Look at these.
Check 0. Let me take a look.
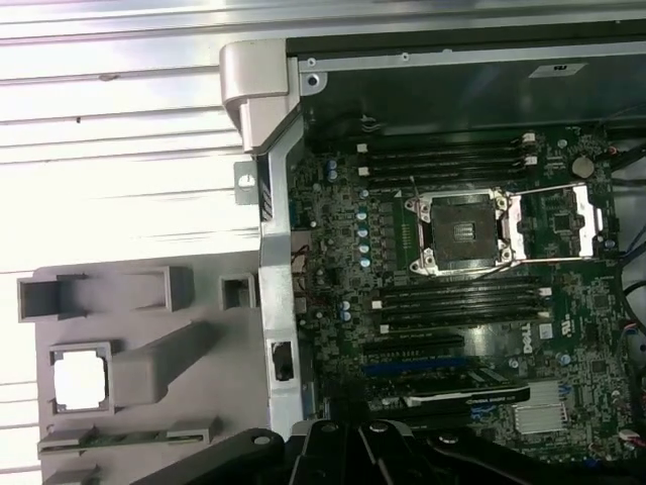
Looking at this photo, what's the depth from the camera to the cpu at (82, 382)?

34.4 centimetres

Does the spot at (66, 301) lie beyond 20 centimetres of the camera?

yes

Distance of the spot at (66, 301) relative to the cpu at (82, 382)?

7.5 centimetres

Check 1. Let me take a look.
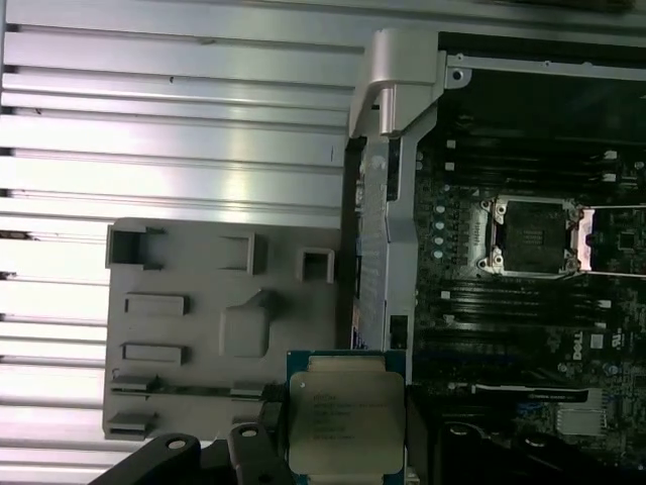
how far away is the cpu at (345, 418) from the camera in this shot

14.3 centimetres

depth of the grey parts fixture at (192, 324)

37.5 centimetres

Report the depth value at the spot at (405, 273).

21.9 centimetres

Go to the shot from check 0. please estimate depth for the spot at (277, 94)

21.0 centimetres

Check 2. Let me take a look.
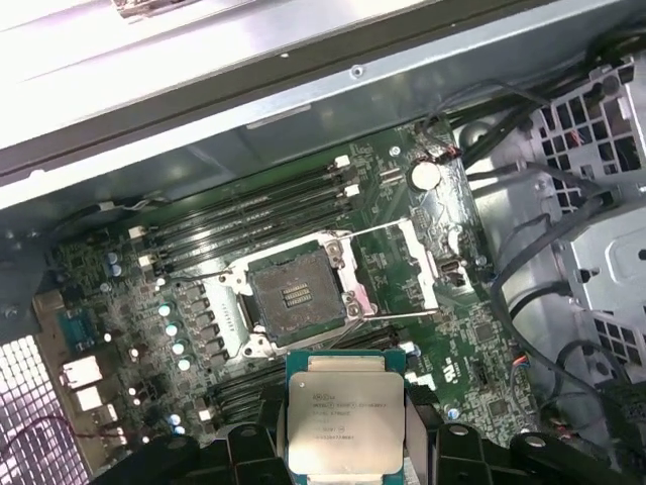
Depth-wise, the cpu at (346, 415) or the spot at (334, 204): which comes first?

the cpu at (346, 415)

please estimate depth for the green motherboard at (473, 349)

29.7 centimetres

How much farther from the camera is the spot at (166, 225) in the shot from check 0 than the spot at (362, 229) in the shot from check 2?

8.2 centimetres

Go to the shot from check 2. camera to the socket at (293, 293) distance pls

28.9 centimetres

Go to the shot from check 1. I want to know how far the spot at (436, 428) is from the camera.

11.3 centimetres

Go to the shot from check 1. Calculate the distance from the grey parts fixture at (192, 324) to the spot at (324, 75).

27.0 centimetres

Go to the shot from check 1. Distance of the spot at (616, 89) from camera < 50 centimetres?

yes

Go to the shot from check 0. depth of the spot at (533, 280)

35.6 centimetres

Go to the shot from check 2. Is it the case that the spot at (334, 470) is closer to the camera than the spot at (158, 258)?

yes

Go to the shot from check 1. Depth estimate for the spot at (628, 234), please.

37.8 centimetres

